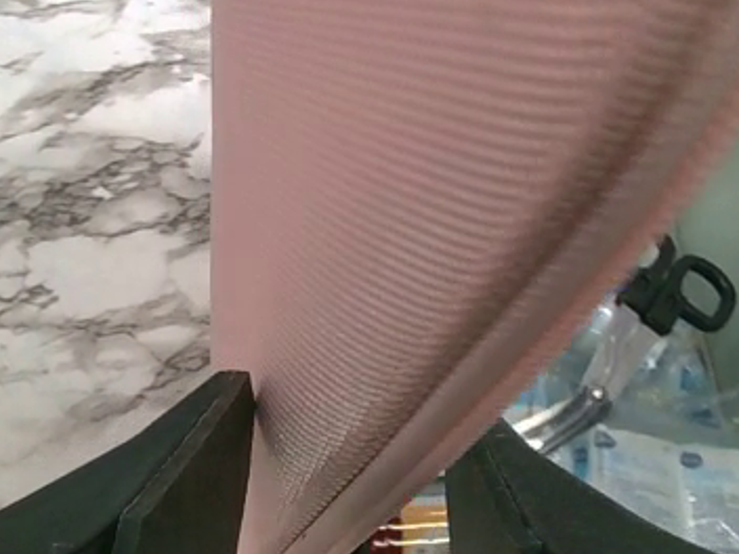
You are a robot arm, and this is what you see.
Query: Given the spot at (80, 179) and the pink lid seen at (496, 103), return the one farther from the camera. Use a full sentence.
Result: Between the spot at (80, 179) and the pink lid seen at (496, 103), the one lying at greater depth is the spot at (80, 179).
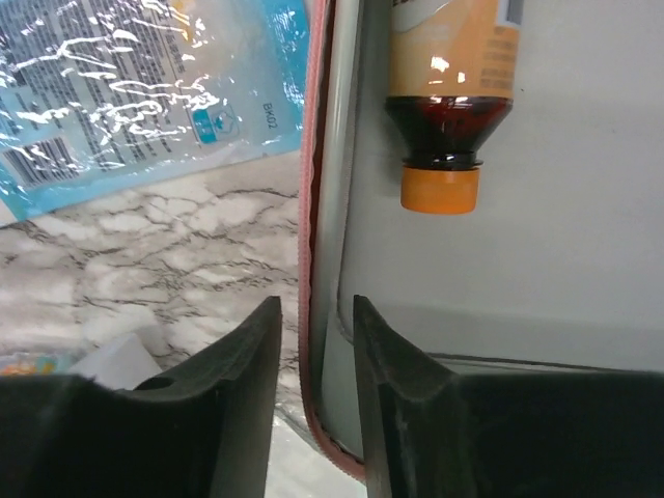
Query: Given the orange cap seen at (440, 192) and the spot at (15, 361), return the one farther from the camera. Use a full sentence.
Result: Between the orange cap seen at (440, 192) and the spot at (15, 361), the one lying at greater depth is the spot at (15, 361).
